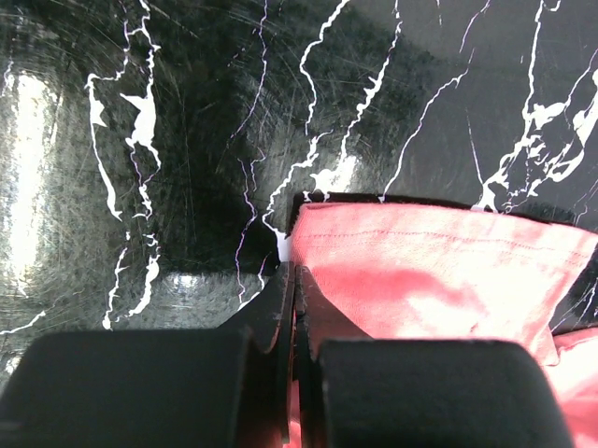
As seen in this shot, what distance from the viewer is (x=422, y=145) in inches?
5.79

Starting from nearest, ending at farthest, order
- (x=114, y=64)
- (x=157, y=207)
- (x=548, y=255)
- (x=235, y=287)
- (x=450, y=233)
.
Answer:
1. (x=114, y=64)
2. (x=157, y=207)
3. (x=235, y=287)
4. (x=450, y=233)
5. (x=548, y=255)

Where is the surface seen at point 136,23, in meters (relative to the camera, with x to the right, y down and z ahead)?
(-0.044, -0.055, 0.097)

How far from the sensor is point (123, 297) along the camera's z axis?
13.2 cm

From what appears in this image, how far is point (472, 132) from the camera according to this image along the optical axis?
153 mm

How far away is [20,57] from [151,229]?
58mm

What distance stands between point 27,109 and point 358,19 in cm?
10.1

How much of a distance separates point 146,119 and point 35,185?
0.038m

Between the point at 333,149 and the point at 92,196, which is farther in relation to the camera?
the point at 333,149

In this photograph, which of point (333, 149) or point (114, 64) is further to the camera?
point (333, 149)

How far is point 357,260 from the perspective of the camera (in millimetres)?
161

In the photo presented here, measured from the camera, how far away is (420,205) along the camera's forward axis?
16.0 centimetres

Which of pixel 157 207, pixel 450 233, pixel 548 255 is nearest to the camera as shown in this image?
pixel 157 207

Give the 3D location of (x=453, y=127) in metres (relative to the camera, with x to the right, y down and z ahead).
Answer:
(0.063, -0.041, 0.149)

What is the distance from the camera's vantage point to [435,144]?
5.87 inches

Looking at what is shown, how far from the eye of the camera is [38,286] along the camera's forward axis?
0.393 feet

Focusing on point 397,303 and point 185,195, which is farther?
point 397,303

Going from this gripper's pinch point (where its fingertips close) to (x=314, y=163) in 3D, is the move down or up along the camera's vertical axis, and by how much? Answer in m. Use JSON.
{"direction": "up", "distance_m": 0.043}

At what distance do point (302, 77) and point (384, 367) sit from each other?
10.6 centimetres

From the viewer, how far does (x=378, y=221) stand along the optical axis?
15.5 cm

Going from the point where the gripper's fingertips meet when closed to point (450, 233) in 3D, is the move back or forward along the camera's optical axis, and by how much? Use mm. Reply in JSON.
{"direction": "forward", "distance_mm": 24}

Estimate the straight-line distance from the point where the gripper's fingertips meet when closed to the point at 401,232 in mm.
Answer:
51

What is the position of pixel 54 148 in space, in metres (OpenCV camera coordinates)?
(-0.071, -0.023, 0.104)

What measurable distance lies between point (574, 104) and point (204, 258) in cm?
17.8

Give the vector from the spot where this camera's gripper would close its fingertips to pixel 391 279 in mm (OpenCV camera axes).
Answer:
(45, 5, 23)

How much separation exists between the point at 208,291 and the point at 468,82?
13.1 centimetres

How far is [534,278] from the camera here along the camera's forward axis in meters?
0.210
